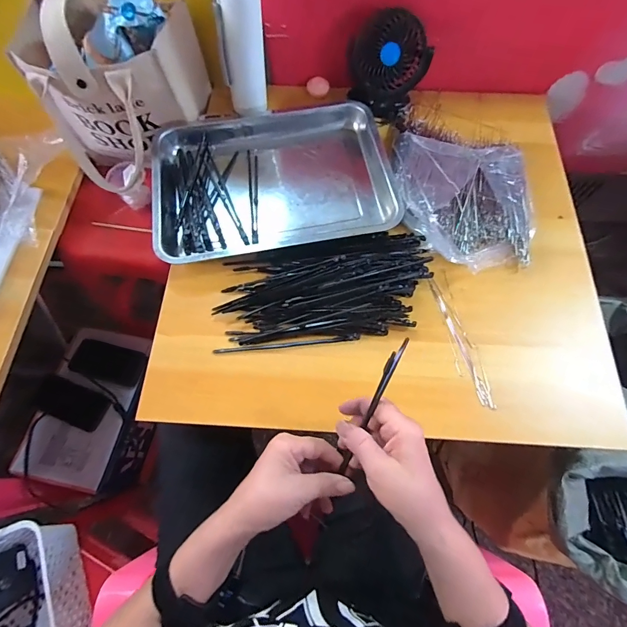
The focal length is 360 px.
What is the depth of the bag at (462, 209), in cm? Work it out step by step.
Edges: (401, 198), (530, 198)
Real span ≈ 19.1 cm
Span in the image = 530 − 401 = 129 px
Distance = focal length × real span ÷ span in the image = 360 × 19.1 ÷ 129 = 53.3 cm
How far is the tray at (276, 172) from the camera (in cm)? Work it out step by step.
Edges: (151, 202), (391, 167)
Real span ≈ 37.6 cm
Span in the image = √((391 − 151)² + (202 − 167)²) = 243 px
Distance = focal length × real span ÷ span in the image = 360 × 37.6 ÷ 243 = 55.7 cm
